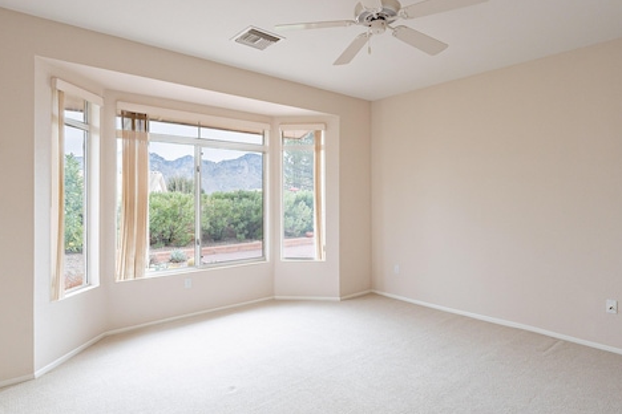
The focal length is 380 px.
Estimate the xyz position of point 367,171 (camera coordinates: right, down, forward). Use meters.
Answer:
(0.82, -0.51, 5.44)

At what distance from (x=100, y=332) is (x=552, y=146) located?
4801 mm

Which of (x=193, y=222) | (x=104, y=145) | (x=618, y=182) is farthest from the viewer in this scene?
(x=193, y=222)

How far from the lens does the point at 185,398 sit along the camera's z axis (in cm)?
266

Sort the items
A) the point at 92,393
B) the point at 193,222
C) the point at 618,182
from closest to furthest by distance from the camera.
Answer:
the point at 92,393
the point at 618,182
the point at 193,222

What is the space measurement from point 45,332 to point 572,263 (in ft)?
15.1

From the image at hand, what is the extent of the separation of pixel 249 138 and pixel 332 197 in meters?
1.35

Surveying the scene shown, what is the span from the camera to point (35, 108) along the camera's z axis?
2940mm

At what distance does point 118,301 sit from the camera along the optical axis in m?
4.00

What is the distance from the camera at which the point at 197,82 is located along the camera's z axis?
382 cm

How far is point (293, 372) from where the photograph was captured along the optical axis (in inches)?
119

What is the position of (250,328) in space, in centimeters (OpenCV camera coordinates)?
(-62, 126, 403)

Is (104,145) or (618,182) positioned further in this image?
(104,145)

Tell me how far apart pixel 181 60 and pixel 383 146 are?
2842 millimetres

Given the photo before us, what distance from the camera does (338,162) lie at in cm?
509

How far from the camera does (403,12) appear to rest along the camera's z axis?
2.14 meters

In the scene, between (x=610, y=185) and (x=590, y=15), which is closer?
(x=590, y=15)

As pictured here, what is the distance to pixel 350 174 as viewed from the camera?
17.1 feet

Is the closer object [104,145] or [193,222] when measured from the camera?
[104,145]

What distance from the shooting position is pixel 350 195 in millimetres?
5226

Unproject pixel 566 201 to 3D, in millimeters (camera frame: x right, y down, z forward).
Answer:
(2463, -62, 3590)

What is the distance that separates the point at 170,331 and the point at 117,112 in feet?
7.61

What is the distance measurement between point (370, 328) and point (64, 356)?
2778 millimetres
